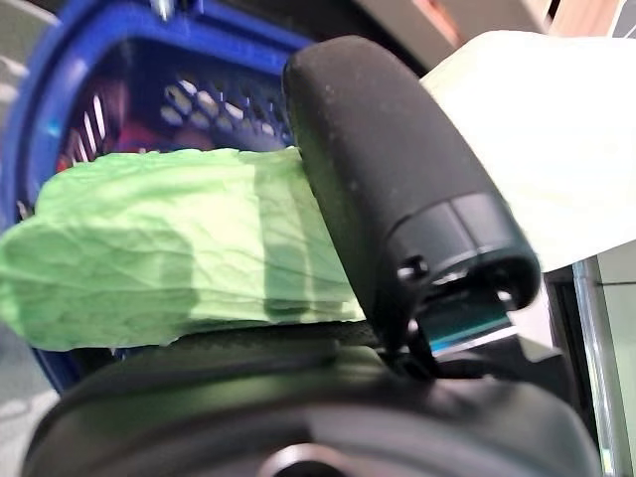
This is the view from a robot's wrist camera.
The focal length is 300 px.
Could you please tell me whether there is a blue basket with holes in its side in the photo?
Yes, a blue basket with holes in its side is in view.

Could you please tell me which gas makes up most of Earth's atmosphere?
Nitrogen

Estimate the distance from the camera to point column 504, row 101.
9.0cm

How far off is the leaves @ column 179, row 247 from point column 589, row 85?
12.8cm

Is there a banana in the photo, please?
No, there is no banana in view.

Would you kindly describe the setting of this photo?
It looks like an indoor space with a plastic basket behind a black gripper.

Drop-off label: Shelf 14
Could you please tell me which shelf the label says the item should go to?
The item should go to shelf 14.

